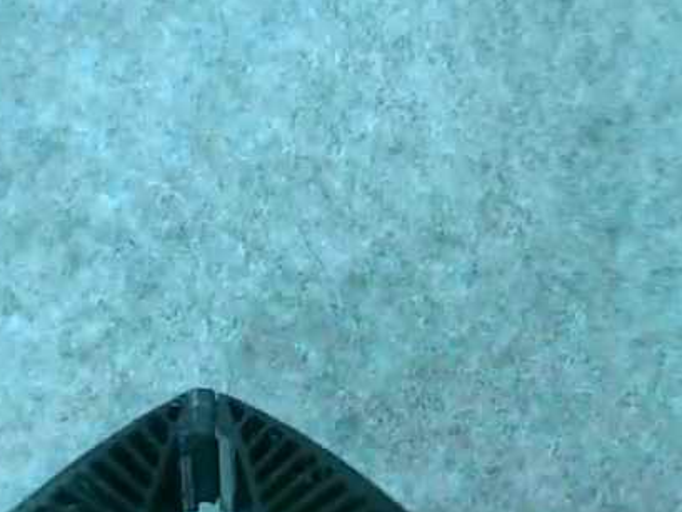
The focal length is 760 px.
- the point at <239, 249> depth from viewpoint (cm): 15.3
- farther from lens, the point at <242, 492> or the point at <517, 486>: point at <517, 486>
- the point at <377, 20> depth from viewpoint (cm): 16.0
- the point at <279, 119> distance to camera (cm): 15.5
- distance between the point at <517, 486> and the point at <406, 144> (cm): 7.6
